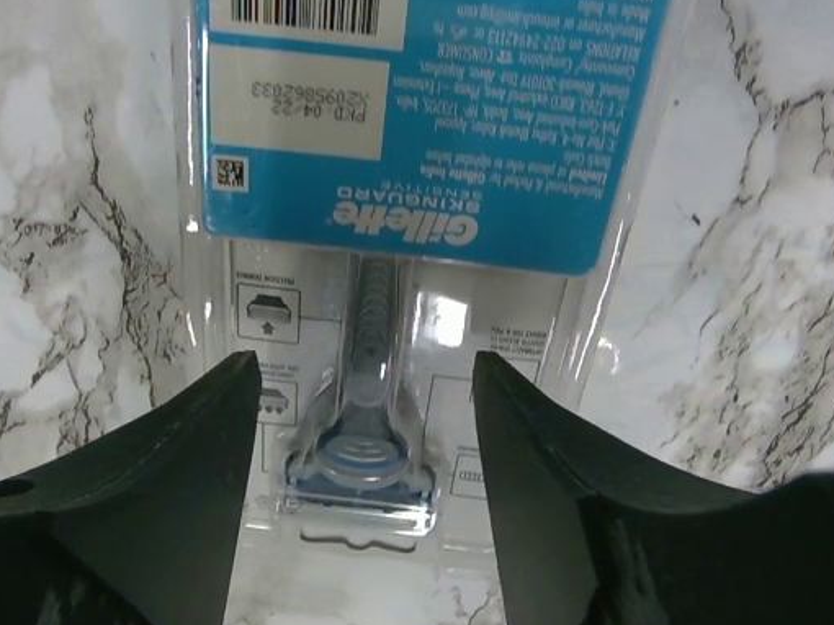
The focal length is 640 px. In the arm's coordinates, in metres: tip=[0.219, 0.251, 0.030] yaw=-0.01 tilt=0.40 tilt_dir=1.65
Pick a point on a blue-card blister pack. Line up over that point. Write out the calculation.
Blue-card blister pack: at (421, 72)
Where the gripper would land: (364, 366)
Error right in the image ≈ 0.013 m
Error up in the image ≈ 0.067 m
Image right, in the arm's axes = (cos(yaw), sin(yaw)) = (cos(-0.01), sin(-0.01)) = (1.000, -0.010)
Image up, in the arm's axes = (-sin(yaw), cos(yaw)) = (0.010, 1.000)
Move = error right × image right + error up × image up = 0.013 × (1.000, -0.010) + 0.067 × (0.010, 1.000) = (0.014, 0.067) m
Target = tip + move = (0.219, 0.251) + (0.014, 0.067) = (0.233, 0.318) m
Length of the move = √(0.014² + 0.067²) = 0.068 m
Lined up before the move (within 0.02 m)? 0.068 ≥ 0.02, so no
